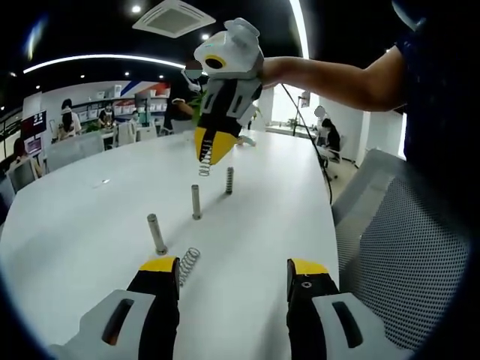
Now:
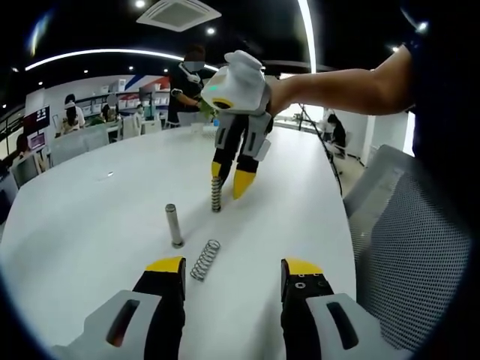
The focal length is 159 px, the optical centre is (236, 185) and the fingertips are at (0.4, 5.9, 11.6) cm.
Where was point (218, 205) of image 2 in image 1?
[199, 211]
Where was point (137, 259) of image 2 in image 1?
[126, 264]
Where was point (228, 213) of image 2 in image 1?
[210, 221]
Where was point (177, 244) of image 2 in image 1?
[160, 251]
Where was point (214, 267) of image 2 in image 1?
[194, 274]
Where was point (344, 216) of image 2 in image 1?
[331, 220]
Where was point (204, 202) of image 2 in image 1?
[187, 211]
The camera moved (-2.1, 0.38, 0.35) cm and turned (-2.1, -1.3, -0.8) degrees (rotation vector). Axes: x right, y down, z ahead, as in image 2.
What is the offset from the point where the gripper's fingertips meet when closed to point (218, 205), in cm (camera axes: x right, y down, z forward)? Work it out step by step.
In image 1: (199, 211)
Lens distortion: too large to triangulate
Depth by eye ≈ 24.7 cm
Right of the camera = (x − centre x) × depth / focal length = (218 − 236) × 24.7 / 159 = -2.8 cm
Down from the camera = (y − centre y) × depth / focal length = (205 − 185) × 24.7 / 159 = 3.1 cm
Offset = (right, down, depth) − fingertips = (-2.8, 3.1, 24.7) − (0.4, 5.9, 11.6) = (-3.2, -2.8, 13.1) cm
Between the fingers? no
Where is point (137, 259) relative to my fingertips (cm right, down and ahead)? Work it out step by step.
In image 1: (126, 264)
Lens distortion: too large to triangulate
Depth by eye ≈ 14.7 cm
Right of the camera ≈ -11.7 cm
Down from the camera ≈ 8.7 cm
Offset = (right, down, depth) − fingertips = (-11.7, 8.7, 14.7) − (0.4, 5.9, 11.6) = (-12.1, 2.8, 3.1) cm
Between the fingers? no
